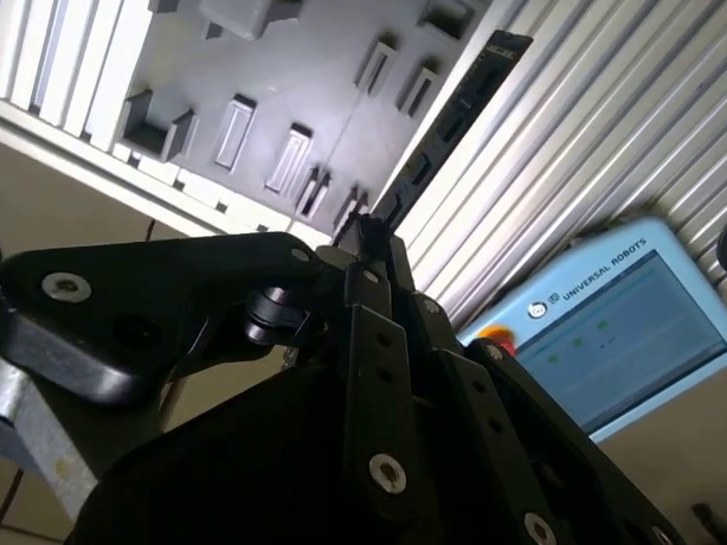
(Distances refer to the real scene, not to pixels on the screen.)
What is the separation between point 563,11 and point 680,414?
1816 millimetres

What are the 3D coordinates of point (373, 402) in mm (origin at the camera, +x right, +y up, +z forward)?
(2, -21, 75)

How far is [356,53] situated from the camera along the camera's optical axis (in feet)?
1.108

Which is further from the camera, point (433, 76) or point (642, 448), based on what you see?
point (642, 448)

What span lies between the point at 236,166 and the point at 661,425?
6.273 ft

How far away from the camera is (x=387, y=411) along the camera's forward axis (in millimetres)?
75

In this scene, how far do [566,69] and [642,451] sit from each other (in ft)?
6.292

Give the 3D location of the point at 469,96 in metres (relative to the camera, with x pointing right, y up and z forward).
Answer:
(0.033, 0.055, 0.146)

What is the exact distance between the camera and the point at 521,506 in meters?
0.065

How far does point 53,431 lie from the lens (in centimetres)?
6.3

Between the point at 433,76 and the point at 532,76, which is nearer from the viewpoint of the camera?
the point at 433,76

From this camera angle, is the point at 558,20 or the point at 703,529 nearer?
the point at 558,20

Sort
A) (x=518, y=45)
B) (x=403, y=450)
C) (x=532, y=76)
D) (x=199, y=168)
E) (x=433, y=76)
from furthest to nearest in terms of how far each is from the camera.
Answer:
(x=199, y=168) → (x=532, y=76) → (x=433, y=76) → (x=518, y=45) → (x=403, y=450)

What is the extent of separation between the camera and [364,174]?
38.4 cm

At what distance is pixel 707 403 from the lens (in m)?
1.651

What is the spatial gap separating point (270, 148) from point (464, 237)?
0.185m

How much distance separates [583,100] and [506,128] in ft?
0.200

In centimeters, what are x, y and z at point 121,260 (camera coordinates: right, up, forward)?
(-4.2, 0.2, 8.1)

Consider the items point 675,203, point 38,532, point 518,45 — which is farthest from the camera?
point 38,532

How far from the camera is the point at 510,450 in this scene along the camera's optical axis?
7.6 centimetres

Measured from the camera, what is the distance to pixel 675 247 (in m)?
0.392

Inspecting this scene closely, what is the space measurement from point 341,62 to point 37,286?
31.6 cm

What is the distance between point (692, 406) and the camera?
5.456 ft
